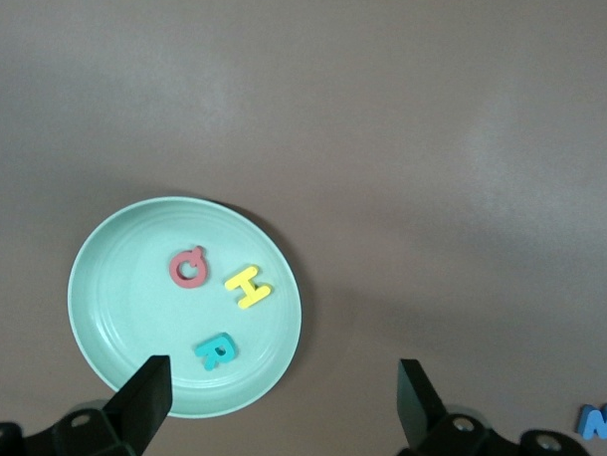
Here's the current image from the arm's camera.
Report the depth value at point x=566, y=342.
=> about 34.2 centimeters
If you measured straight from point x=171, y=103 to point x=543, y=167 with a ruler, what would you get?
=> about 31.1 centimeters
Say the depth of point x=59, y=167.
=> about 33.3 centimeters
Camera distance of point x=44, y=294?
=> about 35.7 centimeters
